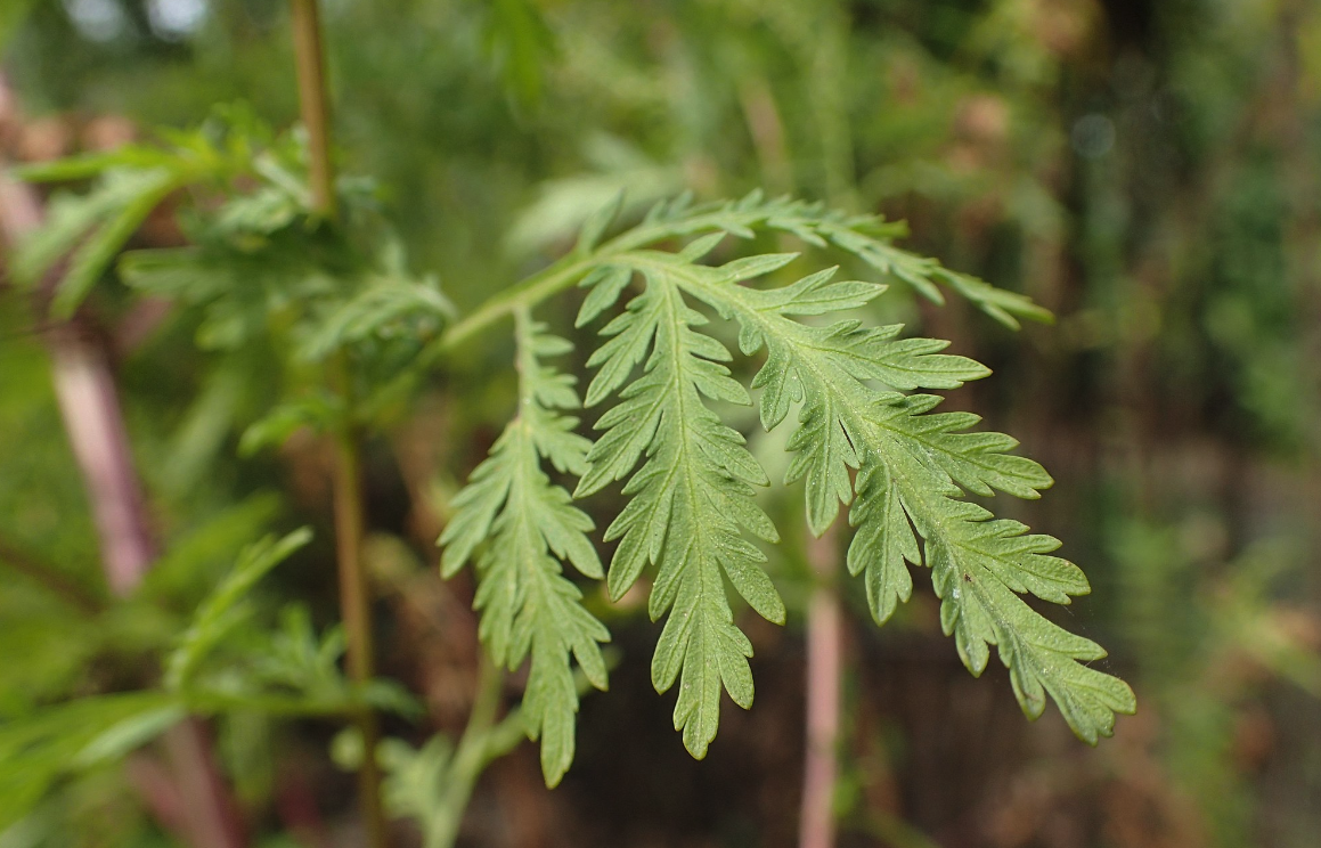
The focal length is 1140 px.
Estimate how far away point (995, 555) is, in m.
0.080
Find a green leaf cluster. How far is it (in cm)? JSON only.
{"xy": [722, 473], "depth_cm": 8.6}
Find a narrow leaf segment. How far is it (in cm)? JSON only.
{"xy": [679, 499], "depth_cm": 8.7}
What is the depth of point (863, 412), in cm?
8.6
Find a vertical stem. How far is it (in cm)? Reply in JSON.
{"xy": [357, 617], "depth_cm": 13.3}
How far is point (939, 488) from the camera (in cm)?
8.2
